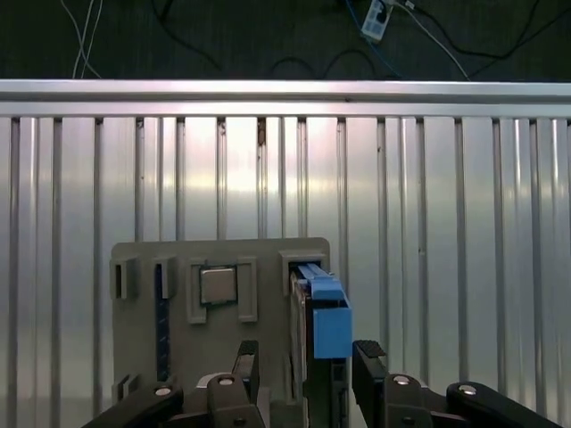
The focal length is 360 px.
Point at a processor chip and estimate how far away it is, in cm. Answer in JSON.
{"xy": [216, 285], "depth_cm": 32.6}
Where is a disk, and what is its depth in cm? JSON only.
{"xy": [321, 323], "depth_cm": 18.7}
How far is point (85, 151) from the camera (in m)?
0.344
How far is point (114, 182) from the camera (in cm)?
34.4
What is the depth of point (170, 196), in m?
0.345
